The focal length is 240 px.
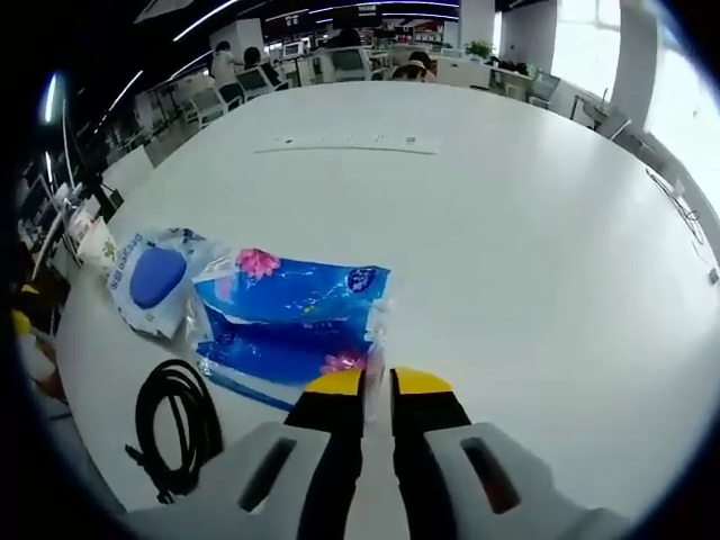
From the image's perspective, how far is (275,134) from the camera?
45.0 cm

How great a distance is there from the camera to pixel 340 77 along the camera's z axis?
198.8 cm

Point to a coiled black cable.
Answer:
(176, 420)

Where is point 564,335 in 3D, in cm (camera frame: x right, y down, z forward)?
(17.6, 6.8, 15.7)

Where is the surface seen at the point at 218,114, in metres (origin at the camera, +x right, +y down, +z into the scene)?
(-1.876, -1.815, 2.056)

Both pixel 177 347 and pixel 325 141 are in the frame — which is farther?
pixel 325 141

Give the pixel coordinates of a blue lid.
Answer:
[150,278]

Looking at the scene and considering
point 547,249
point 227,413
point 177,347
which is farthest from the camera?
point 547,249

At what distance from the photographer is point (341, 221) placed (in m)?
0.255

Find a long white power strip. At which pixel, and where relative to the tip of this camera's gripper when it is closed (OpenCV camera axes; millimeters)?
(347, 144), offset (-53, -255, 244)

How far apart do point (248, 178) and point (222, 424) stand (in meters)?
0.350

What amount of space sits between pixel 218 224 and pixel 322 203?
14.9 cm

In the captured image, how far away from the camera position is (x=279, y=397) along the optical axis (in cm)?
13.8

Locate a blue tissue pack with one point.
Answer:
(289, 316)

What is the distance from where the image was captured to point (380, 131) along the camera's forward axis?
405mm

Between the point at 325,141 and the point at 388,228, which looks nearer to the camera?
the point at 388,228

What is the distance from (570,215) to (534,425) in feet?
0.934

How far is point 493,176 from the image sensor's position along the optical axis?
0.991 feet

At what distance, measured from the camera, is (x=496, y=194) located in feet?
0.904

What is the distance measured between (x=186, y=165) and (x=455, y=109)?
0.715 metres

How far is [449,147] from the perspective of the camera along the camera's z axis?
35.5 cm
